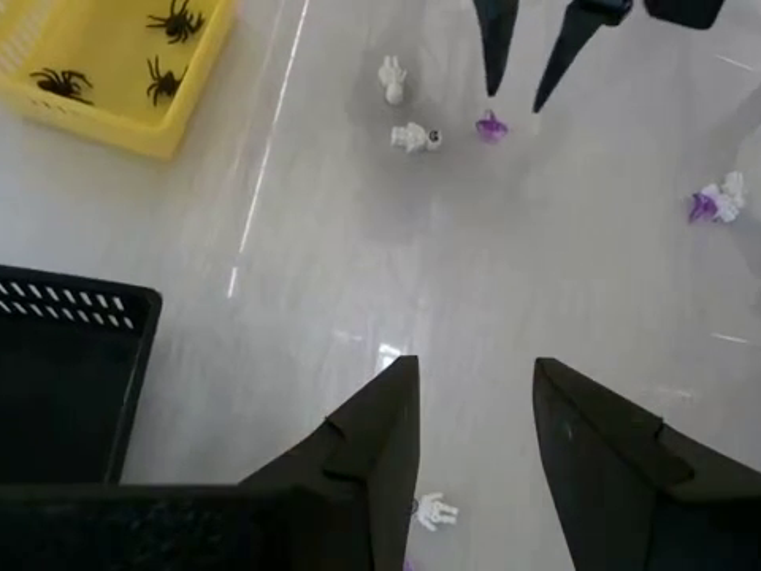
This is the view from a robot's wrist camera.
If a gradient fades the image to black at its bottom edge, which of the black spider near column 179, row 24 or the little white skeleton near column 413, row 137 would be dimmed more? Answer: the little white skeleton
Would packing the black spider near column 179, row 24 away shrink the tally of items left of the gripper in the camera's view? Answer: yes
Does the left half of the photo contain more or less of the black spider near column 179, row 24 than the right half? Answer: more
If the robot grabbed at the view's centre and missed the black basket near column 35, row 335, which way should the next attempt move, right or left? Answer: left
Cutting away the image from the top down, is the black spider near column 179, row 24 gone before the little white skeleton near column 413, row 137? Answer: yes
